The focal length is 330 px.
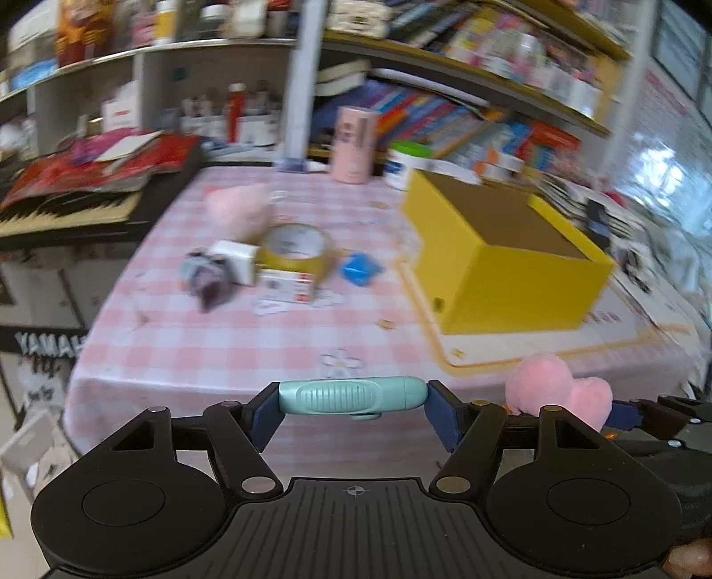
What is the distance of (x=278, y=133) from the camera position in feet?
2.673

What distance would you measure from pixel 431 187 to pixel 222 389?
0.327 meters

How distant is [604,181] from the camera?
82.3cm

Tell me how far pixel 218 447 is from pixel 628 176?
187.4 cm

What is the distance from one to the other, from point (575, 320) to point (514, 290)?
15.8 centimetres

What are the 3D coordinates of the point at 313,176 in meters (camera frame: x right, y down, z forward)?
(-0.097, -0.285, 0.684)

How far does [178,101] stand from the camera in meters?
0.749

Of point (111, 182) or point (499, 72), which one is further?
point (499, 72)

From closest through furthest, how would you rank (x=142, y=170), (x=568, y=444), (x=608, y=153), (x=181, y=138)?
(x=568, y=444)
(x=142, y=170)
(x=181, y=138)
(x=608, y=153)

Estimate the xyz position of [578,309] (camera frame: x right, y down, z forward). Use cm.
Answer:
(30.6, 0.3, 38.8)

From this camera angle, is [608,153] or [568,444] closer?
[568,444]

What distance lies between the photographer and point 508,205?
50.6 cm

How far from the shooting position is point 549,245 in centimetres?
47.4

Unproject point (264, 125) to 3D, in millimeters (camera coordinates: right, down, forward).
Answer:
(-251, -492, 780)

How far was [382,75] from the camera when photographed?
653 mm

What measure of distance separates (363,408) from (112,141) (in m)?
0.828

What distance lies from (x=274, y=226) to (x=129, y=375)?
0.818ft

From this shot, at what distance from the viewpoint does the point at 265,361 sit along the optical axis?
29.7 centimetres

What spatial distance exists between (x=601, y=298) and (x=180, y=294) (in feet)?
2.290

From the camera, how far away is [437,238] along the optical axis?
1.245 feet

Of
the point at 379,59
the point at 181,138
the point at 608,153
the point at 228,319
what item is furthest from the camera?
the point at 608,153

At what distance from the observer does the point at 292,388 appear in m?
0.127
